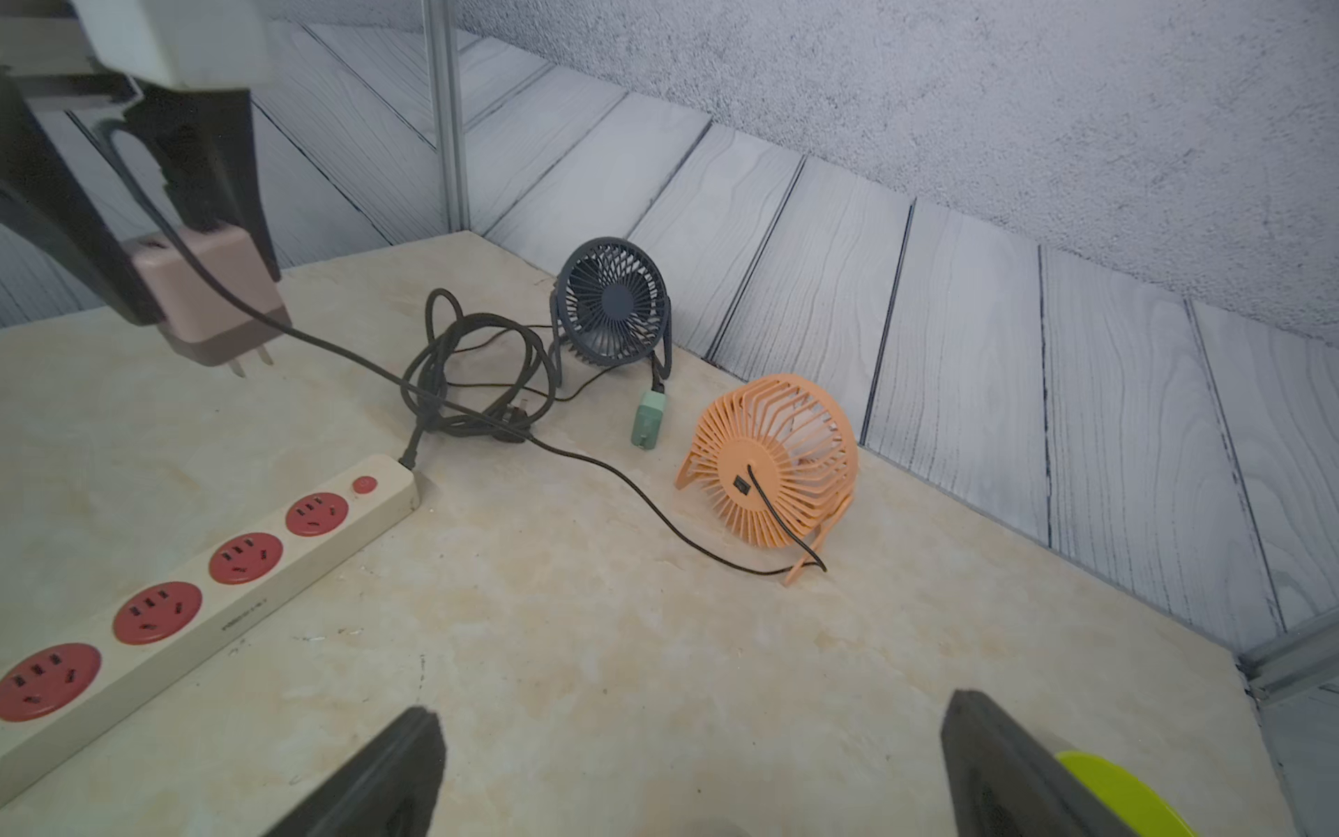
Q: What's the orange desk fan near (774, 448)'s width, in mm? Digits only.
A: 137
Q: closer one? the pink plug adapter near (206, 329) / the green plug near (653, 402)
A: pink plug adapter
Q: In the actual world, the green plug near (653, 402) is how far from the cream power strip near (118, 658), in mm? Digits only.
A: 384
